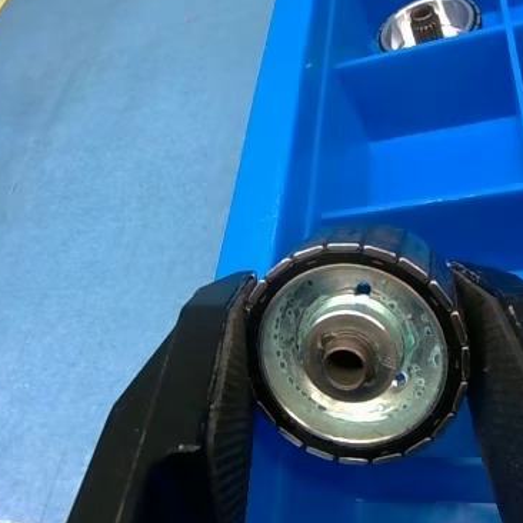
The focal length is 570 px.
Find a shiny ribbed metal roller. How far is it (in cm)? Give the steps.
Location: (360, 352)
Opposite edges: (350, 227), (365, 462)
Size in pixels = √((365 − 350)² + (462 − 227)²) = 235 px
Real size ≈ 3.8 cm
Depth = focal length × real size ÷ size in pixels = 570 × 3.8 ÷ 235 = 9.2 cm
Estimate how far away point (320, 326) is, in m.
0.091
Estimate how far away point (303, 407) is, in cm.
9.3
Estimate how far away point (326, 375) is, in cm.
9.3
